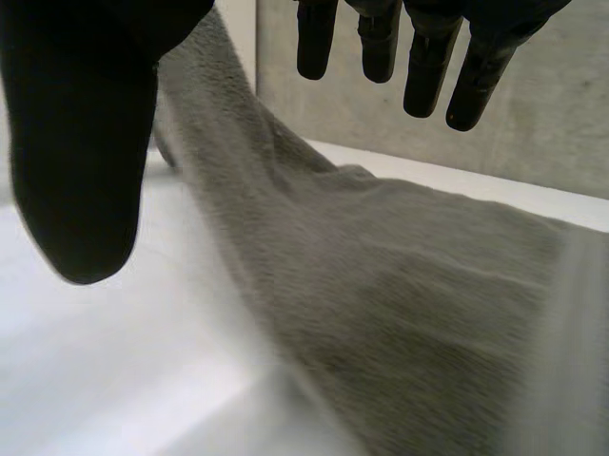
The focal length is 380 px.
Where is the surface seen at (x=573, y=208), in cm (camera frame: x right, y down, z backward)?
(36.3, -2.2, -49.5)

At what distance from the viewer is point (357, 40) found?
0.726 meters

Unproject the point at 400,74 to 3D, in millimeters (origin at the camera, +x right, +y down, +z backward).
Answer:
(182, -277, -686)

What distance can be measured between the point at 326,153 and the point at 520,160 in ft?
1.131

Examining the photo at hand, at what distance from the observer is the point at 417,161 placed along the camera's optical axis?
70.5cm

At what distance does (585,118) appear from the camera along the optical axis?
527 millimetres

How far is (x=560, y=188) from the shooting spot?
0.567 meters

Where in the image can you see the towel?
[399,304]

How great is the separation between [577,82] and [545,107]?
47mm

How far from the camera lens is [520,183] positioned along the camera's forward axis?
0.592 m

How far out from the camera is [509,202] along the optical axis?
0.515 m

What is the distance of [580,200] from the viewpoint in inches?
20.60

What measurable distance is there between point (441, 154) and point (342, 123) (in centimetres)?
22.5

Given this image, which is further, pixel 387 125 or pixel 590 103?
pixel 387 125

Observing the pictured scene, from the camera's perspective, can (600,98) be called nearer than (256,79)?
Yes

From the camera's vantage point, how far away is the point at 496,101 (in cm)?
59.4

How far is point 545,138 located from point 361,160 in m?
0.299

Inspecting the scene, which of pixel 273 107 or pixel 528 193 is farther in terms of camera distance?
pixel 273 107
